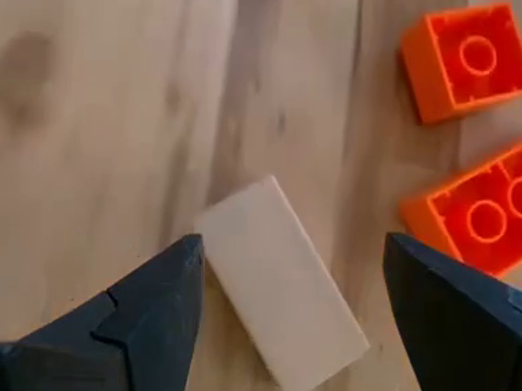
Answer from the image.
how long is the thing, the tan block near 280,287
=> 62 mm.
To grasp the tan block near 280,287, what opening width is needed?
=> 31 mm.
How far does the camera sit from the tan block near 280,287?
=> 133 mm.
